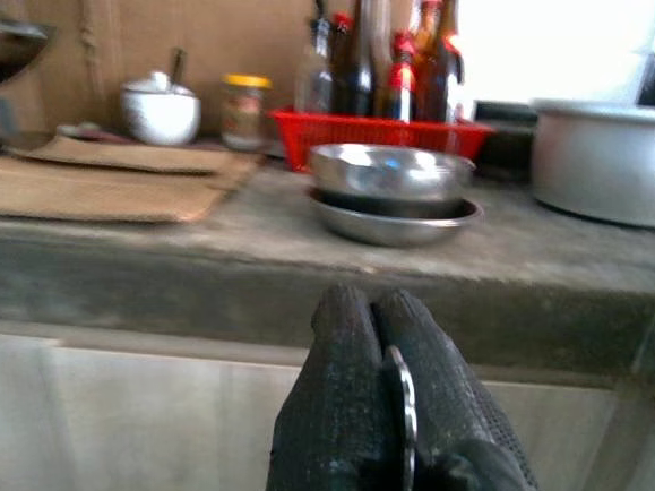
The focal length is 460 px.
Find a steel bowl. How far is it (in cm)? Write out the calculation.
Location: (369, 229)
Edges: (318, 217), (466, 225)
Apparent span = √((466 − 318)² + (225 − 217)²) = 148 px
Real span ≈ 12.2 cm
Distance = focal length × real span ÷ apparent span = 460 × 12.2 ÷ 148 = 37.9 cm
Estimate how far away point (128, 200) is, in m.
0.432
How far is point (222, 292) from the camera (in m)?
0.350
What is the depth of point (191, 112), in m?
0.754
